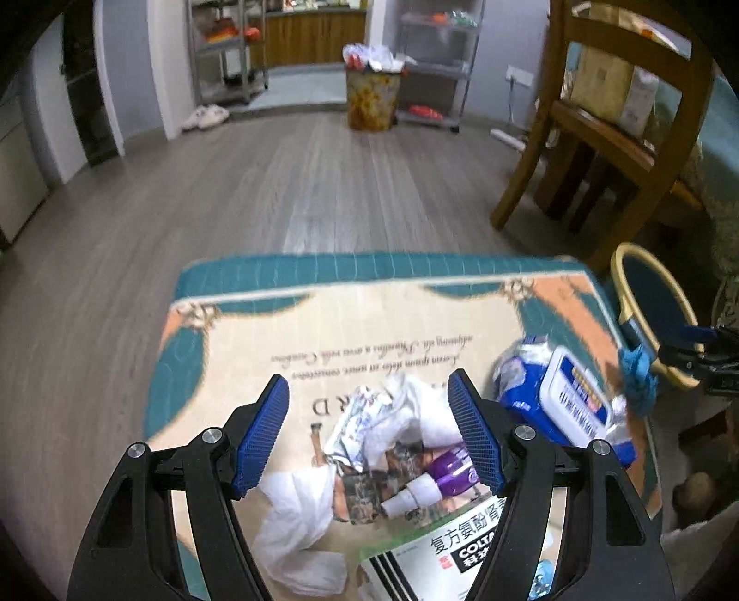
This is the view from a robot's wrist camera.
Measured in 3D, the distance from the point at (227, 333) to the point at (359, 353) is 0.12 m.
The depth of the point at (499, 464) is 0.06 m.
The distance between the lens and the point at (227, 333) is 0.22 m.
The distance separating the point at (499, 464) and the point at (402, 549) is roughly 0.13 m.
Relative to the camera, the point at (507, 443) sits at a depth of 0.07 m.
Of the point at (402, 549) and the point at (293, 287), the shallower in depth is the point at (402, 549).
